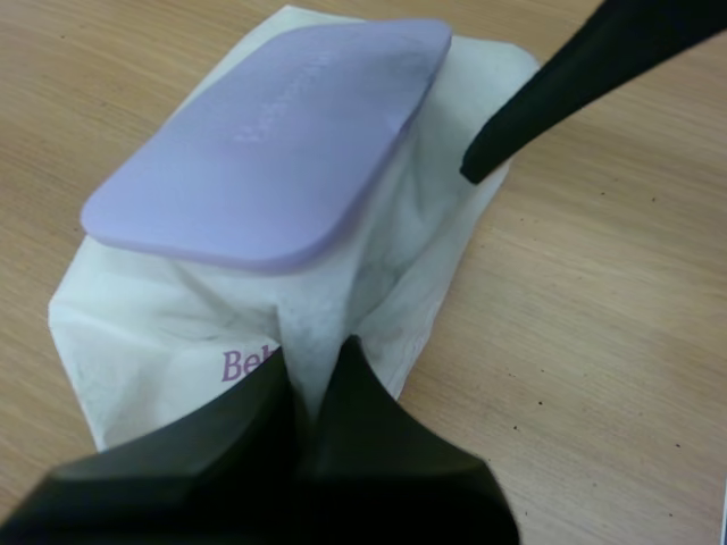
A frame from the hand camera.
sensor-to-point x=545, y=341 distance (centimetres) ... 17.8
point x=590, y=55 camera range (centimetres) ... 6.8
point x=475, y=382 z-depth (centimetres) ... 17.0
deeper of point x=220, y=237 and point x=485, y=295 ... point x=485, y=295
point x=31, y=90 z distance from camera (centimetres) ... 23.6
point x=264, y=256 camera range (centimetres) ... 8.6
d(point x=31, y=90, point x=220, y=237) (centimetres) ... 22.9
straight-line distance point x=485, y=295 to point x=590, y=55 (centimetres) ... 12.7
